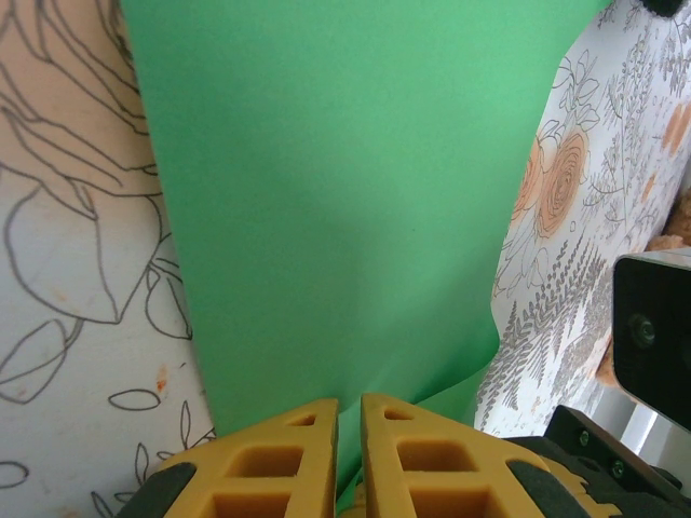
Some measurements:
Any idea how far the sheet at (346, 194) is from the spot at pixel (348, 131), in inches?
about 0.4 inches
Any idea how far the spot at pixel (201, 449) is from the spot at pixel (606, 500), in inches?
about 3.9 inches
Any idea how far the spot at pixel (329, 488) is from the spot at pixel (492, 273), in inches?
about 3.3 inches
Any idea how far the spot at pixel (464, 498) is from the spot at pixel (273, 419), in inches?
about 1.4 inches
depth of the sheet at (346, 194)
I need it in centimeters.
about 7.2 centimeters
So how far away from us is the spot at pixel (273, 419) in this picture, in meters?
about 0.079 meters
